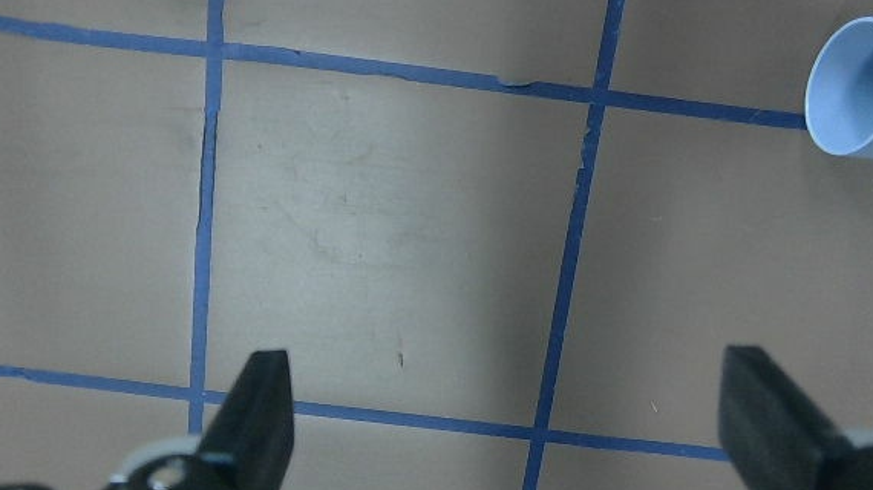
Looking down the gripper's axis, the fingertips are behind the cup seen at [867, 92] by 28.4cm.
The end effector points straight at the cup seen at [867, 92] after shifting 22.8cm right and 4.0cm up.
